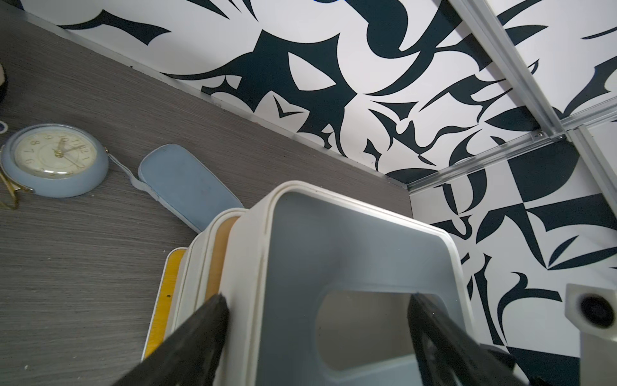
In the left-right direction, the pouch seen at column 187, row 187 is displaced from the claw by eight inches left.
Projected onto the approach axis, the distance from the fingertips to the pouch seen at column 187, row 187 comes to ten inches.
